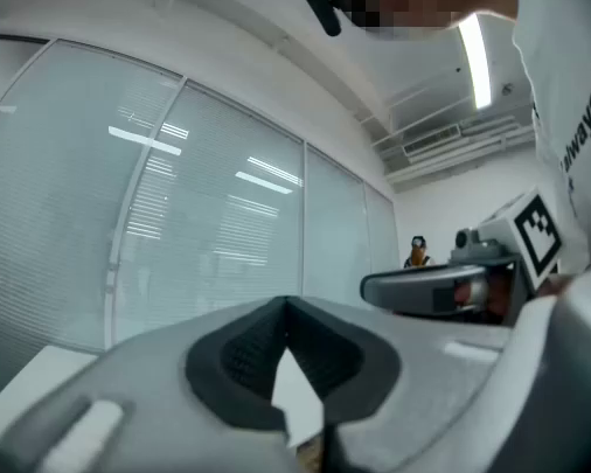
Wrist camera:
- Estimate depth: point (189,125). Use m. A rough figure will do.
- It's 0.9 metres away.
- Camera-to-point (270,203) range? Use m. A rough figure will do.
- The depth is 1.3 metres.
- Give me the depth of point (249,103). Use m. A rough figure will do.
- 1.2 metres or so.
- Point (341,78) vs point (408,250): is the first one farther from the camera?
- no
